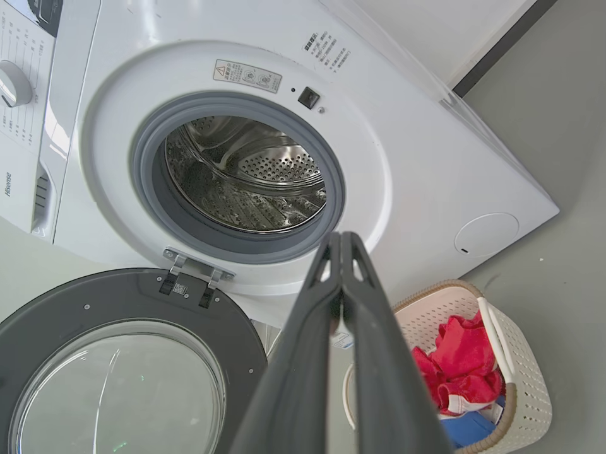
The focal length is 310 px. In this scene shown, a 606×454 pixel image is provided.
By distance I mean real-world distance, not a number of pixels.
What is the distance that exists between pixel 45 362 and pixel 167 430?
8.47 inches

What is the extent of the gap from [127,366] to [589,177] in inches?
33.97

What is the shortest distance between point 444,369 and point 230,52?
0.56 m

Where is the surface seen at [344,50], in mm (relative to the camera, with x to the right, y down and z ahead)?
(46, -201, 348)

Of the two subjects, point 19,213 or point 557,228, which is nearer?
point 557,228

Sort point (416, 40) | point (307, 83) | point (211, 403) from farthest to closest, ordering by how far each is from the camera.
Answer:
1. point (416, 40)
2. point (211, 403)
3. point (307, 83)

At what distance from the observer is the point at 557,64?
66.2cm

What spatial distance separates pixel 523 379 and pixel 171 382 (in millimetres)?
545

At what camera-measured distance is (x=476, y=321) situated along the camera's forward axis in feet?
1.51

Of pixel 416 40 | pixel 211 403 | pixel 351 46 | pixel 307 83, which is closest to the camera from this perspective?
pixel 351 46

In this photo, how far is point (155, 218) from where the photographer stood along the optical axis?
587 millimetres

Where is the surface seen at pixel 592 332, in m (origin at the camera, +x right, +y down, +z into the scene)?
(0.425, 0.157, 0.407)

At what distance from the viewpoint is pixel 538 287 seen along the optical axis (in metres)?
0.50

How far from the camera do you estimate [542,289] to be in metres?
0.49

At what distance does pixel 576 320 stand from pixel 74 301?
79.4 cm

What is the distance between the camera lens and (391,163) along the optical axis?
44.3 centimetres

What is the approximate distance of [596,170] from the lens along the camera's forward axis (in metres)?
0.49

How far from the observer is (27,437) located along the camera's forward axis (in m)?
0.46

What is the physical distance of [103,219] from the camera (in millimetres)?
571

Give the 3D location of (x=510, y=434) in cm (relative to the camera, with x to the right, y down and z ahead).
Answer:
(24.5, 24.8, 33.9)

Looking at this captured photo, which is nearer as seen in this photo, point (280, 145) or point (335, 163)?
point (335, 163)

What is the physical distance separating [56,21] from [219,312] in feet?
1.62
